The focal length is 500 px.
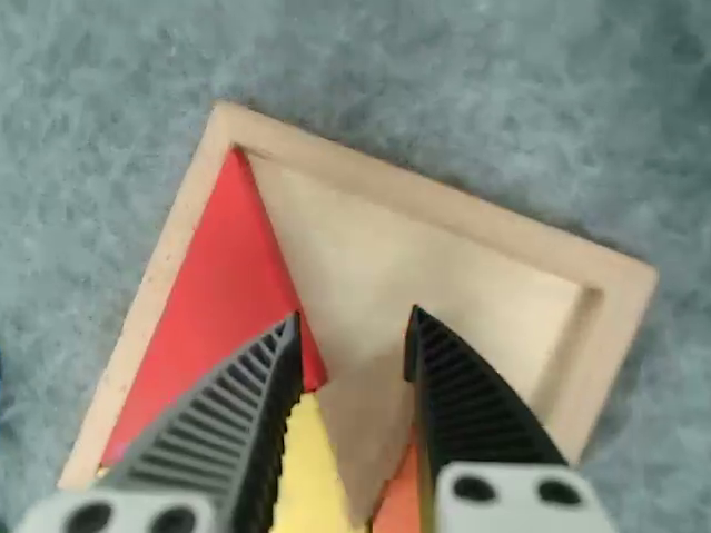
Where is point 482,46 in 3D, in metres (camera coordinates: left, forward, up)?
(-0.034, 0.138, 0.060)

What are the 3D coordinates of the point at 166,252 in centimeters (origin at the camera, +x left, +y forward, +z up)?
(5.3, 14.2, 0.4)

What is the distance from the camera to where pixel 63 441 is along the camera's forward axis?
0.156m

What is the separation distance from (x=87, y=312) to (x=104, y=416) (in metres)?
0.034

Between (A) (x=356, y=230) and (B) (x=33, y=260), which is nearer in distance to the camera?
(A) (x=356, y=230)

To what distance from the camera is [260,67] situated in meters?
0.150

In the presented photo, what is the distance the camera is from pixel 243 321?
136 millimetres

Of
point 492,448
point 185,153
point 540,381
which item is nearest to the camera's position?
point 492,448

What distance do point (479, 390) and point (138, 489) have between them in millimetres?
61

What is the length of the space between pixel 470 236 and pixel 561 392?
4.3 cm

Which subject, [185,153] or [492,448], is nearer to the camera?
[492,448]

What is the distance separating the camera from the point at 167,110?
0.509ft

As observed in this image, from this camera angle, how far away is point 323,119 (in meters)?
0.145

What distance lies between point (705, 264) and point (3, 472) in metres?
0.213

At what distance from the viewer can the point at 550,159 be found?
13.2 centimetres

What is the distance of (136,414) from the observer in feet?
0.463

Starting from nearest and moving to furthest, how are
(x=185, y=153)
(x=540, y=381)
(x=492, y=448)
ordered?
1. (x=492, y=448)
2. (x=540, y=381)
3. (x=185, y=153)

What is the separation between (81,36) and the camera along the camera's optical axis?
0.536 ft

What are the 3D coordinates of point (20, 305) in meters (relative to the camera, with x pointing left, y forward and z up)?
(0.108, 0.162, -0.013)

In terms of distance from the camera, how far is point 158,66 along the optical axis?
0.157 m

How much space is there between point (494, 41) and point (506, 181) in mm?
39

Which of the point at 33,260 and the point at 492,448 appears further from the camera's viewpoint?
the point at 33,260
